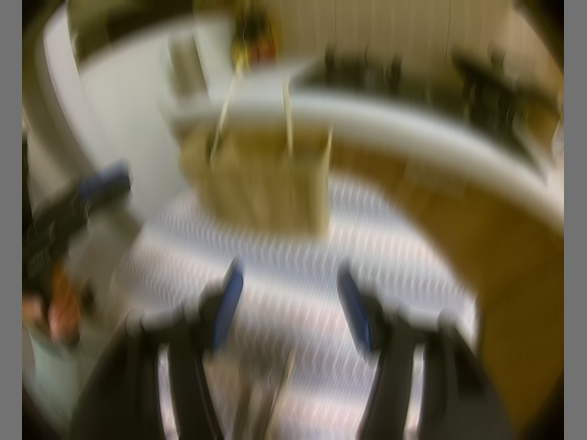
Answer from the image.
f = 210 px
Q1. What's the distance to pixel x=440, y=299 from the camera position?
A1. Roughly 22.3cm from the viewpoint.

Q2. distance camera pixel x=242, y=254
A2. Estimated at 30.7cm.

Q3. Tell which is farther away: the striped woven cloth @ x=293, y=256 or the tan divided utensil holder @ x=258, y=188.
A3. The striped woven cloth is farther.

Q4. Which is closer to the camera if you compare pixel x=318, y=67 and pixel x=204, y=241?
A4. Should be pixel x=204, y=241.

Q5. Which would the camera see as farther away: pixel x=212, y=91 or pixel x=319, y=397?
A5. Pixel x=212, y=91, I'd say.

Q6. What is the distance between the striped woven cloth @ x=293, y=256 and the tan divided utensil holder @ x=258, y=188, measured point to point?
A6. I get 11.8cm.

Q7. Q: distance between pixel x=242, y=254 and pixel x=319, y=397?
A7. approx 23.1cm

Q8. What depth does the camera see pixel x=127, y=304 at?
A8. I'd say 27.2cm.

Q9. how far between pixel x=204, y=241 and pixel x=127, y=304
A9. That's roughly 20.5cm.

